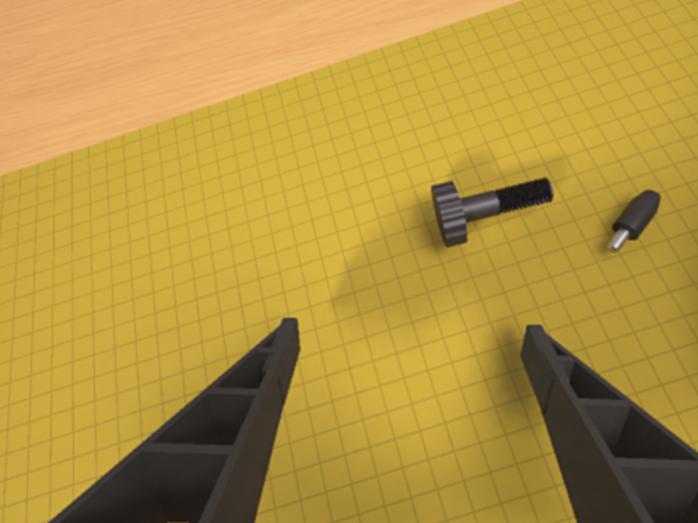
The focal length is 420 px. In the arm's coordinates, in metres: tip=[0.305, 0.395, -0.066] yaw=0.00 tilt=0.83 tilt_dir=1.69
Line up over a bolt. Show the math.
Bolt: at (483, 206)
Going straight down, the gripper lands at: (413, 343)
Error right in the image ≈ 0.031 m
Error up in the image ≈ 0.056 m
Image right, in the arm's axes = (cos(yaw), sin(yaw)) = (cos(0.00), sin(0.00)) = (1.000, 0.000)
Image up, in the arm's axes = (-sin(yaw), cos(yaw)) = (0.000, 1.000)
Move = error right × image right + error up × image up = 0.031 × (1.000, 0.000) + 0.056 × (0.000, 1.000) = (0.031, 0.056) m
Goal = tip + move = (0.305, 0.395) + (0.031, 0.056) = (0.336, 0.451) m
Length of the move = √(0.031² + 0.056²) = 0.064 m
Lined up to begin with (within 0.02 m)? 0.064 ≥ 0.02, so no
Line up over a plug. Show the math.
Plug: at (634, 218)
Going straight down, the gripper lands at: (413, 343)
Error right in the image ≈ 0.094 m
Error up in the image ≈ 0.051 m
Image right, in the arm's axes = (cos(yaw), sin(yaw)) = (cos(0.00), sin(0.00)) = (1.000, 0.000)
Image up, in the arm's axes = (-sin(yaw), cos(yaw)) = (0.000, 1.000)
Move = error right × image right + error up × image up = 0.094 × (1.000, 0.000) + 0.051 × (0.000, 1.000) = (0.094, 0.051) m
Goal = tip + move = (0.305, 0.395) + (0.094, 0.051) = (0.399, 0.446) m
Length of the move = √(0.094² + 0.051²) = 0.107 m
Lined up to begin with (within 0.02 m)? 0.107 ≥ 0.02, so no
